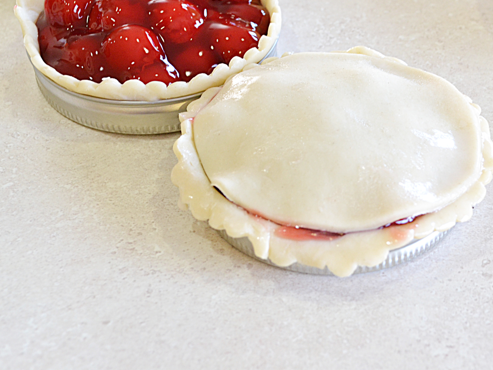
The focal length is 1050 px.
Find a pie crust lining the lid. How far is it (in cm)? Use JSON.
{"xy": [314, 251], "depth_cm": 32.8}
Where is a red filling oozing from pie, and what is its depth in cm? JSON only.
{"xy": [153, 23], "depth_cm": 38.3}
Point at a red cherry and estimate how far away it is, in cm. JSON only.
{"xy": [137, 55], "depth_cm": 37.2}
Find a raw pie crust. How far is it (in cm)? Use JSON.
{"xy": [326, 151], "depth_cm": 33.8}
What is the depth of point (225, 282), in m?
0.34
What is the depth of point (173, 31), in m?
0.38
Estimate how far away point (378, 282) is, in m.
0.34
